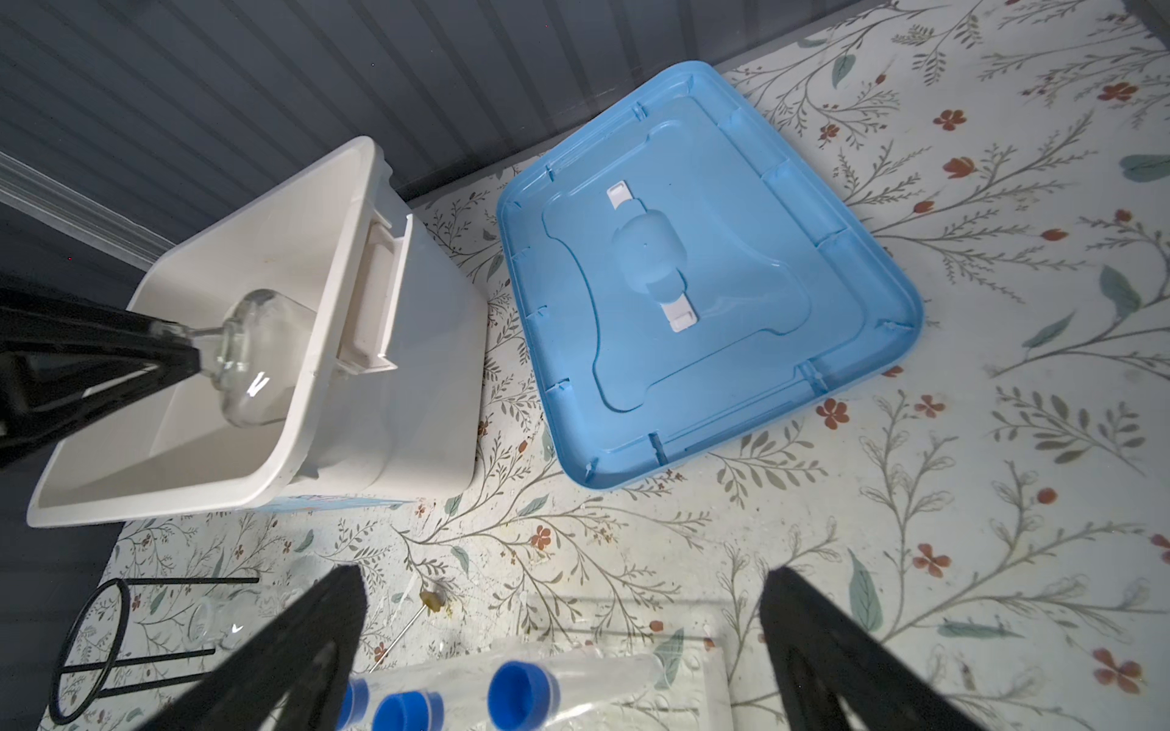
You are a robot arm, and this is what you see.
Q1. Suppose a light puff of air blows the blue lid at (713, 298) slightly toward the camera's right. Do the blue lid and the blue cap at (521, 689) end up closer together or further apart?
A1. Further apart.

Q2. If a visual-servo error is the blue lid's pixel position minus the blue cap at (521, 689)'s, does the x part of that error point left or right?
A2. Right.

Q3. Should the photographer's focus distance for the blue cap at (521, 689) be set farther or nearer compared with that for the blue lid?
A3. Nearer.

